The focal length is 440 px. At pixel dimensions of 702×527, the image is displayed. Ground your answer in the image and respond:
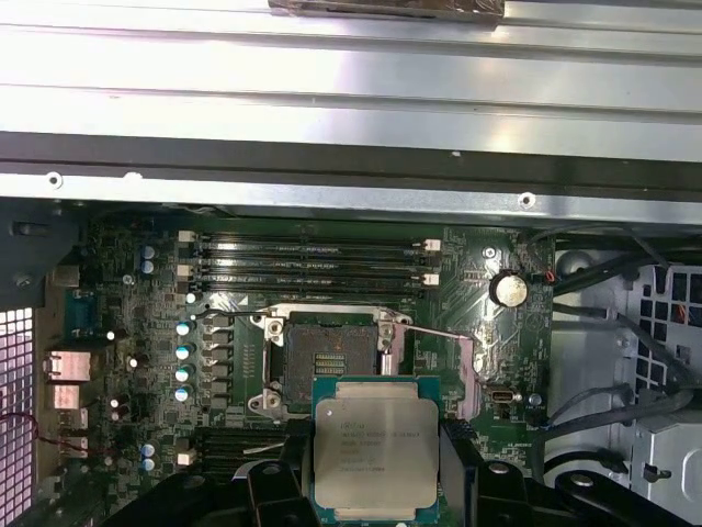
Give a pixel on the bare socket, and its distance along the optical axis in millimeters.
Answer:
(329,368), 278 millimeters

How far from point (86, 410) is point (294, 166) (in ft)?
0.75

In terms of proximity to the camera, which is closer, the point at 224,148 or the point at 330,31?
the point at 224,148

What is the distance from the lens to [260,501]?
0.09 m

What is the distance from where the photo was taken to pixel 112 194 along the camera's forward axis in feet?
0.41

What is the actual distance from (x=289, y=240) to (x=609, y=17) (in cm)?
26.9

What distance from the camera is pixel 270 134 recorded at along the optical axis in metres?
0.30

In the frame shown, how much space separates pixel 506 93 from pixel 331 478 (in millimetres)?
274

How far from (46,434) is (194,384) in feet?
0.28

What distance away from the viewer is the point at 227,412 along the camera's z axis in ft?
0.92

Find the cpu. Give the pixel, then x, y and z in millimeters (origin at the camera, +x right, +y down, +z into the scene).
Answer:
(373,450), at (8, 61, 145)

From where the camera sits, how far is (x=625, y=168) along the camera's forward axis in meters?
0.13

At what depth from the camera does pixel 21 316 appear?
230 mm

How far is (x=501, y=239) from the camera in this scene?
0.28m

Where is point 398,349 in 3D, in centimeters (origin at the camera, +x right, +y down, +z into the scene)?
(3.0, 5.0, 27.0)

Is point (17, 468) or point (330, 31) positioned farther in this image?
point (330, 31)

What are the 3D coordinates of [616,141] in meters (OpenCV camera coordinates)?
(0.188, -0.090, 0.303)

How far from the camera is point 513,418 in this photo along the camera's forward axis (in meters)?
0.28

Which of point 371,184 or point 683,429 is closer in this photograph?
point 371,184
